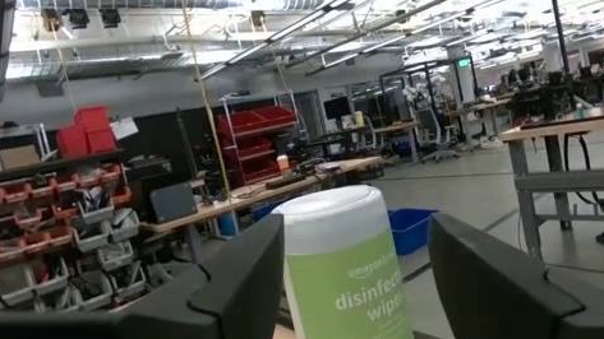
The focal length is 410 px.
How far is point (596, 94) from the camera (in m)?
2.503
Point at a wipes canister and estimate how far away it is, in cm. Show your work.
Pixel: (346, 291)
Edges: (288, 303), (401, 281)
Size in pixels = sqrt((401 - 288)^2 + (303 - 281)^2) = 115 px
Physical size ≈ 9.9 cm
Depth = focal length * physical size / size in pixels = 410 * 9.9 / 115 = 35.3 cm
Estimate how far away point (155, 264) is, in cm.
263.3
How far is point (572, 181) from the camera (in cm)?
231.4
